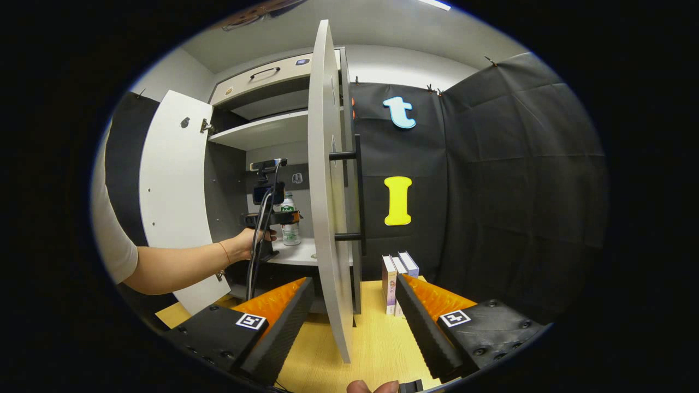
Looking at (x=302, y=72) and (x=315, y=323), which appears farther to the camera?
(x=315, y=323)

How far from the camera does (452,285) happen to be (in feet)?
2.959

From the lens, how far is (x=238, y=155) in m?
0.625

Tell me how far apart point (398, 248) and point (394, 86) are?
47.33 inches

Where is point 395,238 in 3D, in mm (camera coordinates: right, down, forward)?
(267, 259, 1003)

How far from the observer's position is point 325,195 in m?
0.151

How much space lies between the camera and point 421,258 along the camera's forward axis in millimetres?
1026

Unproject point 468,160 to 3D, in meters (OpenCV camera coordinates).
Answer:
(0.657, -0.257, 0.792)

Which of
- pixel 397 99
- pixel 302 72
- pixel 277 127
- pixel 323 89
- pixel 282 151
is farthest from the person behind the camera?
pixel 397 99

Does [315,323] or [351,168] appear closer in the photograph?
[351,168]

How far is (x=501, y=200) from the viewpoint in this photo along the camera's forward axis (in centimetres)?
61.2

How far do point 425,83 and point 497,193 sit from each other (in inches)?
39.31

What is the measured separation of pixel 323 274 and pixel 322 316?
0.561 meters

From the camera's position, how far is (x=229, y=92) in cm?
37.3

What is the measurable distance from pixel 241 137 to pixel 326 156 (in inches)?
20.95

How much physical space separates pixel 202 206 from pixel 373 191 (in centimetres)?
82.1

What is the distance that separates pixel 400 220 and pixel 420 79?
46.27 inches

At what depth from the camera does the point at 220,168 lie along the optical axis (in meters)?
0.511

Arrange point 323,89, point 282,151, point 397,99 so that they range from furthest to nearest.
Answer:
point 397,99, point 282,151, point 323,89

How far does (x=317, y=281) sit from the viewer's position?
60.1 centimetres

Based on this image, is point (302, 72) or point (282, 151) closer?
point (302, 72)

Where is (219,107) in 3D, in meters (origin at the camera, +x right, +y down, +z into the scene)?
(-0.478, -0.387, 0.412)

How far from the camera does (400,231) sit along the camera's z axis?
99.7 cm
